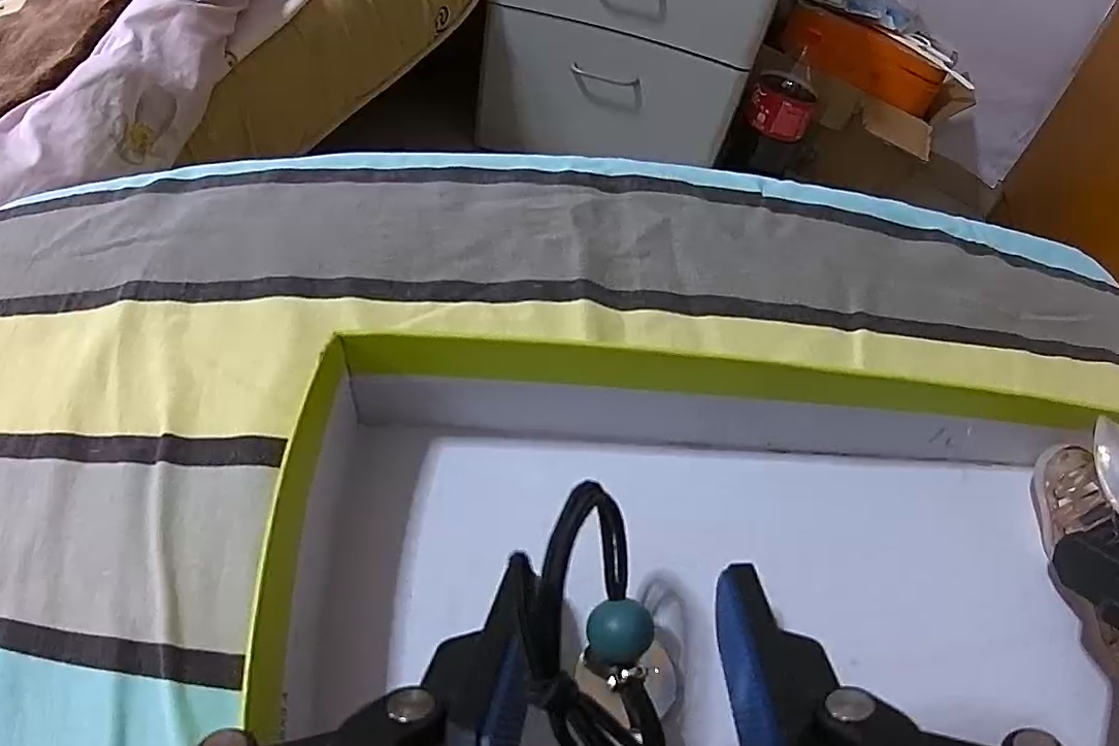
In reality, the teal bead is 13 millimeters wide.
